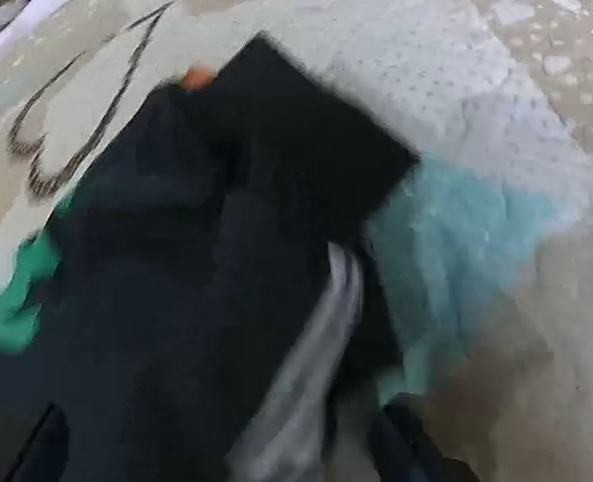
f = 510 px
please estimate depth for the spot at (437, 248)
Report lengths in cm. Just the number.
12.1
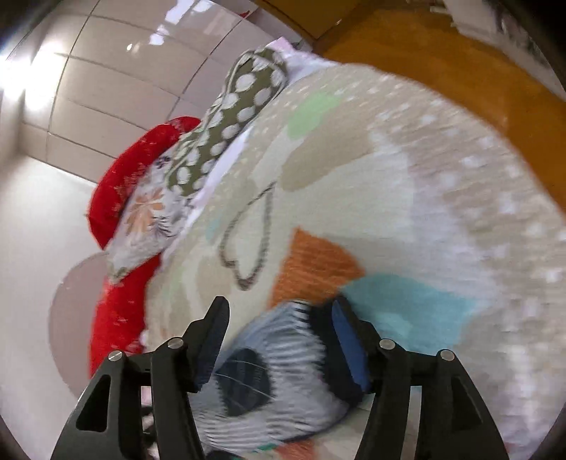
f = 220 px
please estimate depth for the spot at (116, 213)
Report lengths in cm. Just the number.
60.2
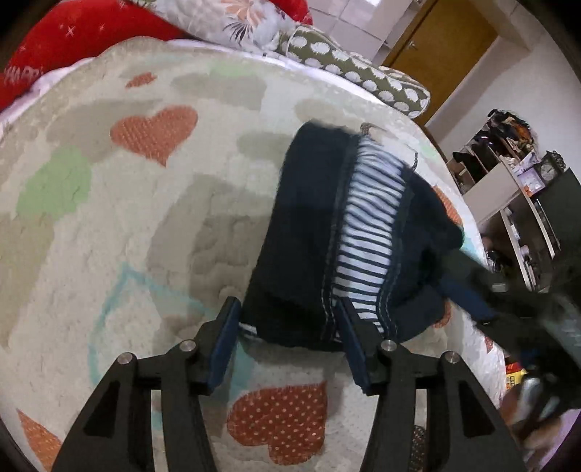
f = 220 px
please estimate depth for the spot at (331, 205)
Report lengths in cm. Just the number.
12.6
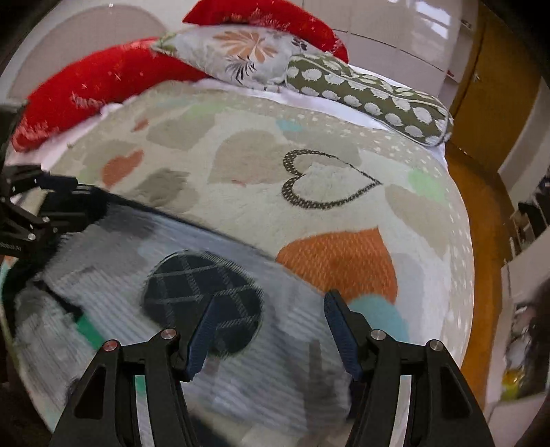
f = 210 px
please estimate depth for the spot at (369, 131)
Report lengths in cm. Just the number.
33.1
